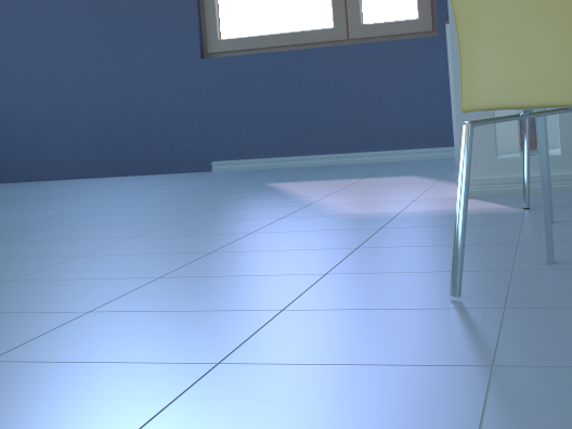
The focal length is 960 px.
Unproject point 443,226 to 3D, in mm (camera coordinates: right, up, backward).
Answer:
(437, -33, -2707)

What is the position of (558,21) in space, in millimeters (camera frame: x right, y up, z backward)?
(415, 295, -1470)

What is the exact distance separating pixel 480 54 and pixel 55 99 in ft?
16.4

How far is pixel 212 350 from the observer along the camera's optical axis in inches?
58.9

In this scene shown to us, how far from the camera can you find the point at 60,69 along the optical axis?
623 centimetres

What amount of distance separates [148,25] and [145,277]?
4.09 meters

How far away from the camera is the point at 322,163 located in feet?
19.1

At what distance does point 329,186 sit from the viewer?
4.27 metres

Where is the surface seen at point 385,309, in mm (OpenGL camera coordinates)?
(172, -164, -1708)

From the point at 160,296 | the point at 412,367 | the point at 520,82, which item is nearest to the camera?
the point at 412,367

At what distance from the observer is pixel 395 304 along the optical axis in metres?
1.73

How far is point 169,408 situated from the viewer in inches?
47.9

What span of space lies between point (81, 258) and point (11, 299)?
549 millimetres

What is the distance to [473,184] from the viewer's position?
3.44m

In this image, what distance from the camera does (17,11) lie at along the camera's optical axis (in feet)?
20.5

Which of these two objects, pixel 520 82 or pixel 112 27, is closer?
pixel 520 82

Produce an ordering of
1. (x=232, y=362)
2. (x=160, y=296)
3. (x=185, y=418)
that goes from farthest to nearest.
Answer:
(x=160, y=296) → (x=232, y=362) → (x=185, y=418)

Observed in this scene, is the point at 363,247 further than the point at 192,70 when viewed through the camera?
No

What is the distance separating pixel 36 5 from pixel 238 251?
14.0 ft

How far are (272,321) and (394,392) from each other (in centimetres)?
48

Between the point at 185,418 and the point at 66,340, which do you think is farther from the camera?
the point at 66,340

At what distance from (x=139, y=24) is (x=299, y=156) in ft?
4.42

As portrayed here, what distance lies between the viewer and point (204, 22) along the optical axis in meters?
5.99
